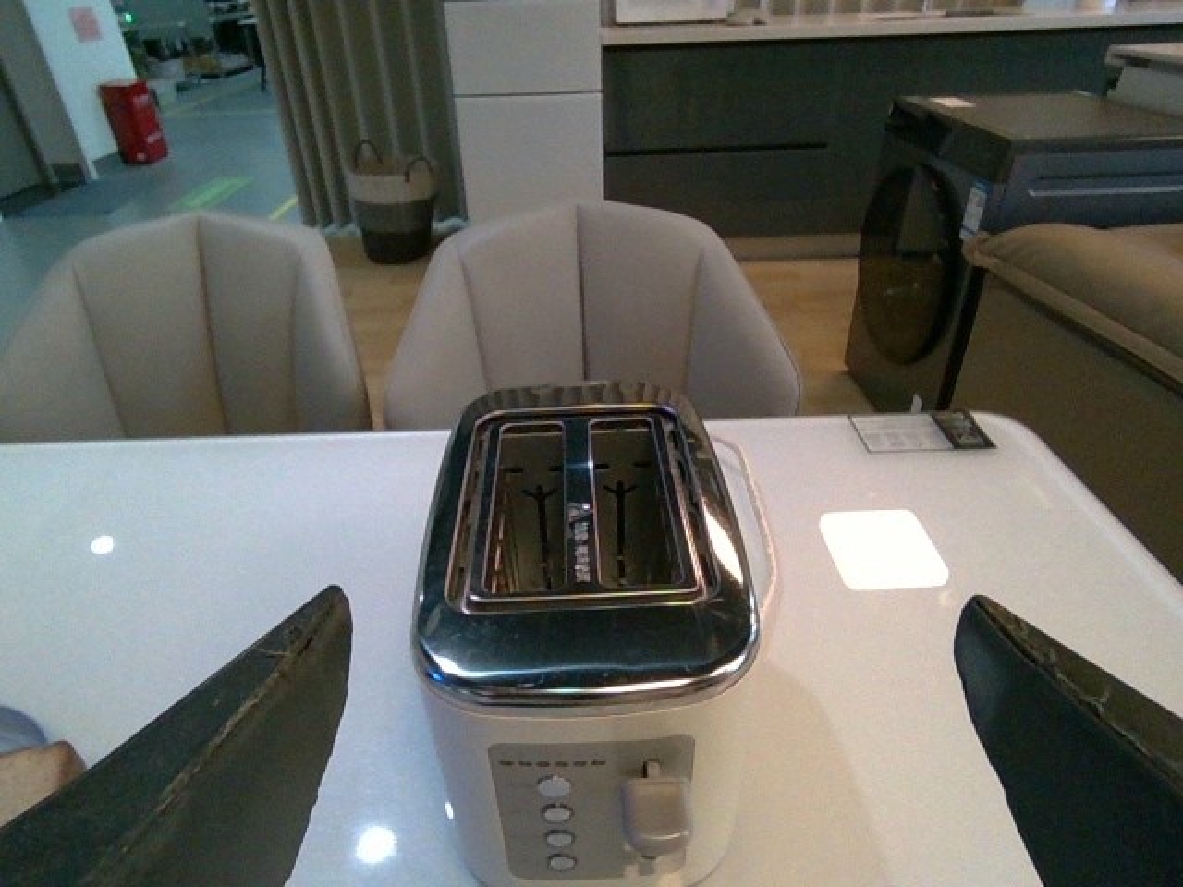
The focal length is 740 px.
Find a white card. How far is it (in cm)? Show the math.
Location: (884, 546)
Edges: (829, 550), (938, 550)
Size in pixels = 938 - 829 = 109 px
True size ~ 9.4 cm
Depth = focal length * true size / size in pixels = 740 * 9.4 / 109 = 63.8 cm
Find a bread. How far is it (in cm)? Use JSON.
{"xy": [28, 767], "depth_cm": 43.1}
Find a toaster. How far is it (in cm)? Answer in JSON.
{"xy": [581, 608], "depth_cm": 31.0}
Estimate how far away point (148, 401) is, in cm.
96.6
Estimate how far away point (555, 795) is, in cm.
30.6
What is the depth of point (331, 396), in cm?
89.7
